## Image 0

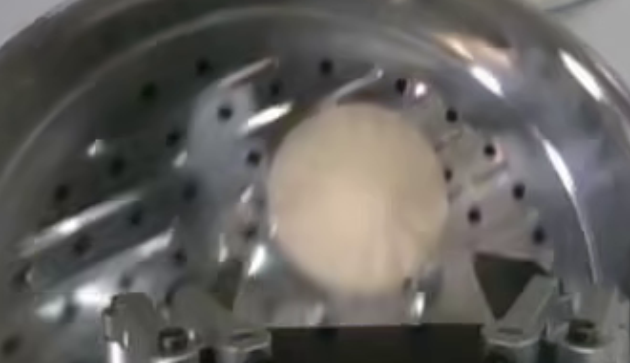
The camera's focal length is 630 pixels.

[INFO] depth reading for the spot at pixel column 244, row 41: 0.267 m
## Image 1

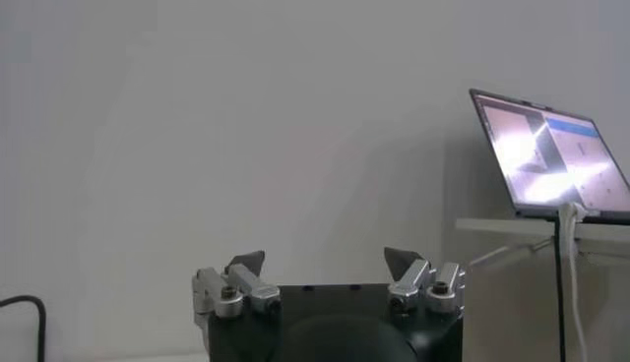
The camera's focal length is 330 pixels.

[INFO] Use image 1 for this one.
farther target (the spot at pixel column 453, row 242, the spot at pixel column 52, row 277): the spot at pixel column 453, row 242
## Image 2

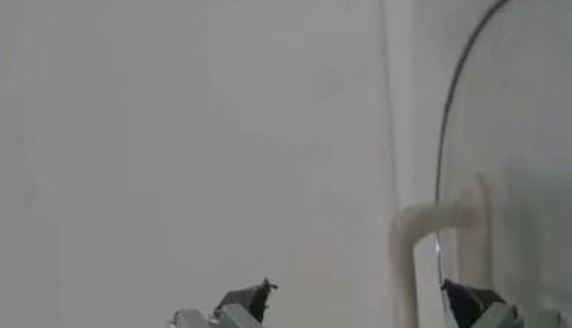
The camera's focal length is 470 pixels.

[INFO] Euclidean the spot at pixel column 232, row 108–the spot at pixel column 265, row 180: 0.084 m
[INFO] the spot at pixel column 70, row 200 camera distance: 0.492 m
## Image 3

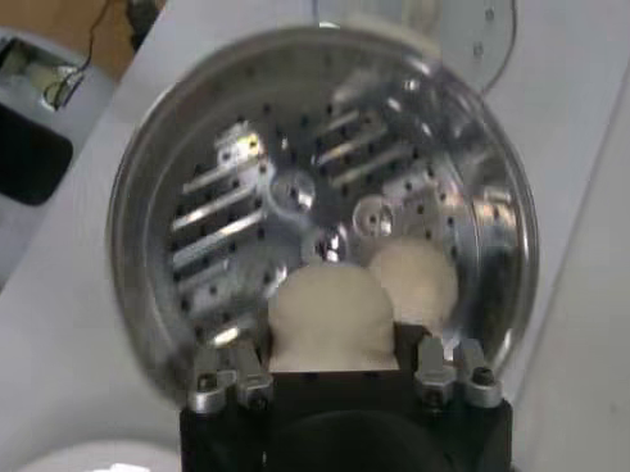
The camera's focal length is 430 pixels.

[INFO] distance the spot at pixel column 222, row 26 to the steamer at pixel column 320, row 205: 0.309 m
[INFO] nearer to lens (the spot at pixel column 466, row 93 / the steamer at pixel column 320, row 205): the spot at pixel column 466, row 93
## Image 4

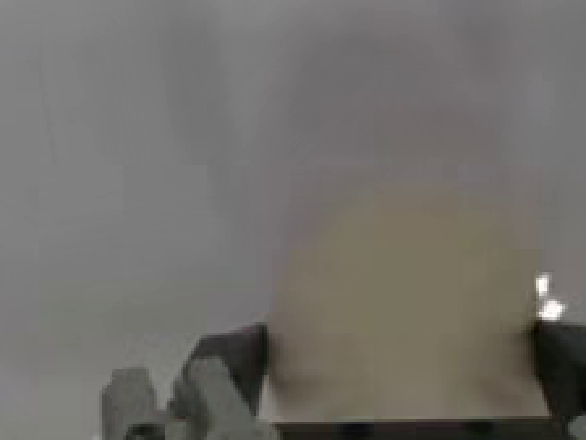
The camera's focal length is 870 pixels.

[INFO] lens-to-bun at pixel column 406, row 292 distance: 0.227 m
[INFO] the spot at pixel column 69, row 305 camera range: 0.254 m
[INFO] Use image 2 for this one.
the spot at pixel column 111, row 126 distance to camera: 0.500 m
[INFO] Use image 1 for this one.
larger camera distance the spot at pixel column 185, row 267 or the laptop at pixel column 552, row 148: the laptop at pixel column 552, row 148
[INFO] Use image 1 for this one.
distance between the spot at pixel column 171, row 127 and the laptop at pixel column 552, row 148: 0.702 m
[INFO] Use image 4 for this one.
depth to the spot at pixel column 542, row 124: 0.241 m
